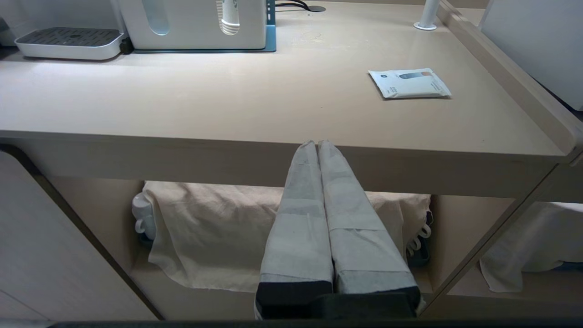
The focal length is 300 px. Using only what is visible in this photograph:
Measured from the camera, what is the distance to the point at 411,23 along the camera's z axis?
773mm

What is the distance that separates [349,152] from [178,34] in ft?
1.424

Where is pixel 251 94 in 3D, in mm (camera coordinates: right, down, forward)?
(-69, -124, 506)

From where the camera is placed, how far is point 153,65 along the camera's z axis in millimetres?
577

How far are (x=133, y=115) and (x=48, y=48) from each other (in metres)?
0.297

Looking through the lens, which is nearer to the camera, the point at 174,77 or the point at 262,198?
the point at 174,77

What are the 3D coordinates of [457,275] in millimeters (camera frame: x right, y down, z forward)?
(389, 253, 692)

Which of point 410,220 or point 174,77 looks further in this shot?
point 410,220

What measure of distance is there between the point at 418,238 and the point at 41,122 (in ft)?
2.697

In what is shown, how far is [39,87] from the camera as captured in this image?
51.6cm

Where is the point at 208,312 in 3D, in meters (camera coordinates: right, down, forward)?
(-0.261, 0.455, 0.933)

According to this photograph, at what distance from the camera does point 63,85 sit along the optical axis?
1.709 ft

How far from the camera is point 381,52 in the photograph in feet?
2.093

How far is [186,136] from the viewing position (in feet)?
1.381

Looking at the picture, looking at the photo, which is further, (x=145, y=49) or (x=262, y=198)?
(x=262, y=198)

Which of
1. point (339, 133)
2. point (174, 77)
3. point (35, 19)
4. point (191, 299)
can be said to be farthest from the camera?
point (191, 299)

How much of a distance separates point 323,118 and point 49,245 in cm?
68.1

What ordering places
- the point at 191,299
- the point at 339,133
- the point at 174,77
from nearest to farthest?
the point at 339,133, the point at 174,77, the point at 191,299

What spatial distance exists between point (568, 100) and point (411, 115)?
25.9 cm

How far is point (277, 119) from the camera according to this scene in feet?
1.492

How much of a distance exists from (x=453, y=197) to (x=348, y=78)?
1.253 ft

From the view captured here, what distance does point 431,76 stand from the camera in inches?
21.52

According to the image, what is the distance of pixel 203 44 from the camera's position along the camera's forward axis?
0.616 meters
